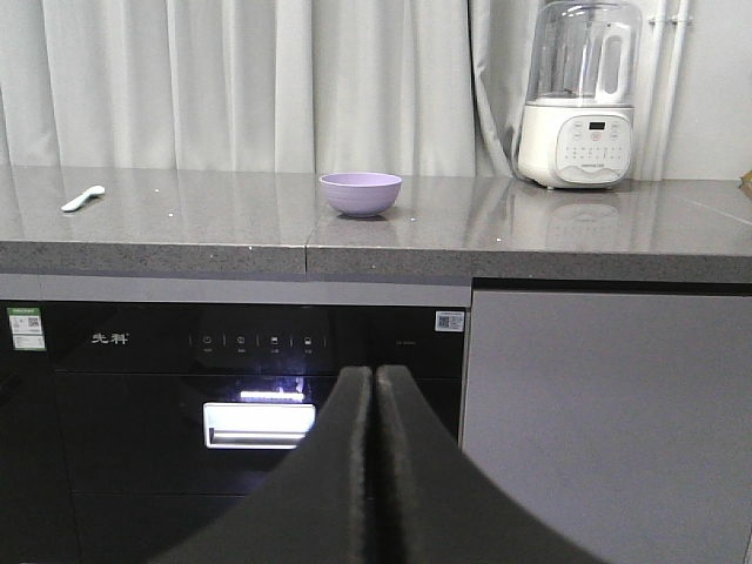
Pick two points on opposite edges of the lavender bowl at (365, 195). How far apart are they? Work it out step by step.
Real span ≈ 11.1 cm
Endpoints: (326, 195), (396, 195)
Span in pixels = 396 - 326 = 70 px
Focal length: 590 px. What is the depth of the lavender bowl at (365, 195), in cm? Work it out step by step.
Depth = focal length * real span / span in pixels = 590 * 11.1 / 70 = 93.6 cm
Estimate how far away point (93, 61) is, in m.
1.35
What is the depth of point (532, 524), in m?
0.07
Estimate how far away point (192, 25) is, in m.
1.31
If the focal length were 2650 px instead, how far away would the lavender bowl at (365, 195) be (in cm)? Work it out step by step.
Depth = focal length * real span / span in pixels = 2650 * 11.1 / 70 = 420.2 cm
